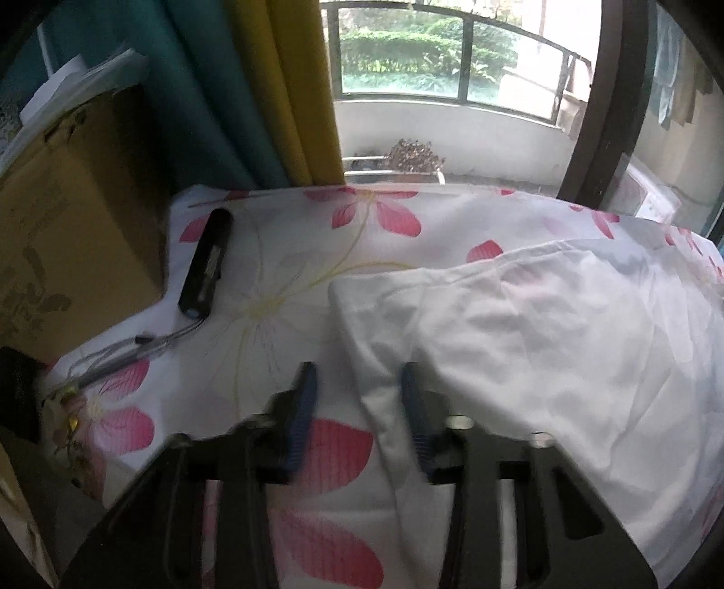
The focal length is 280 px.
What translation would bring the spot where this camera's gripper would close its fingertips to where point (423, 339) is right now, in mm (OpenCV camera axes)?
(33, -14, 3)

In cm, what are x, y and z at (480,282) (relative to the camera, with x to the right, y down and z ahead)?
(7.6, -0.8, 16.0)

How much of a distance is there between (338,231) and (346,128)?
4.676 ft

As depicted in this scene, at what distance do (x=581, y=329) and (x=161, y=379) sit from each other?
256 millimetres

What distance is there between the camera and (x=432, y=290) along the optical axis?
0.154m

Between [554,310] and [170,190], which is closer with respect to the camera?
[554,310]

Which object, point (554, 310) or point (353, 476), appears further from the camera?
point (554, 310)

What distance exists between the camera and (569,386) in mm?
118

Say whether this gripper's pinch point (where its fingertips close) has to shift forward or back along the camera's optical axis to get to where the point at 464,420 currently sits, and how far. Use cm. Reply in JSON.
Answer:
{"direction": "back", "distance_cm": 5.0}

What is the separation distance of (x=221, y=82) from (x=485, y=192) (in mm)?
234

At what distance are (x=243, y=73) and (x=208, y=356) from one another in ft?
0.554

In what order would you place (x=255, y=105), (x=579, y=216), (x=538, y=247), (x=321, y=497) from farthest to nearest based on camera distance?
(x=579, y=216) → (x=538, y=247) → (x=255, y=105) → (x=321, y=497)

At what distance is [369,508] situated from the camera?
9.0cm

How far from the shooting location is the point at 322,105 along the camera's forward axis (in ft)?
0.492

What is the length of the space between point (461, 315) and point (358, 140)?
150.7 cm

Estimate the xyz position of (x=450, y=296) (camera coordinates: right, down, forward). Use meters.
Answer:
(0.052, 0.000, 0.152)

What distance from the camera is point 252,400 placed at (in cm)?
11.8

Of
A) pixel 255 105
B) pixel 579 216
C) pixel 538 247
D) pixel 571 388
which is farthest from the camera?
pixel 579 216

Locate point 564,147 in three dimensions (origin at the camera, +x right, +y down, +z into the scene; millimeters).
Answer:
(1392, -997, 1297)

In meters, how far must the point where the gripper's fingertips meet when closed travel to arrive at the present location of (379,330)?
0.022

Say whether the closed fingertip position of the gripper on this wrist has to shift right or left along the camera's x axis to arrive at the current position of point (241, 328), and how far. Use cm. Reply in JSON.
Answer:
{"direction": "left", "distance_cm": 6.3}

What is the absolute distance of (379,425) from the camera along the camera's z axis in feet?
0.363

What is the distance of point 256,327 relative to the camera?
0.143 metres

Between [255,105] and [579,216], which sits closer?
[255,105]

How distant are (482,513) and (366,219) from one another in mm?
187

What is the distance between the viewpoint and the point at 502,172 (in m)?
1.507

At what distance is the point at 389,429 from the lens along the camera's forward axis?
10.9cm
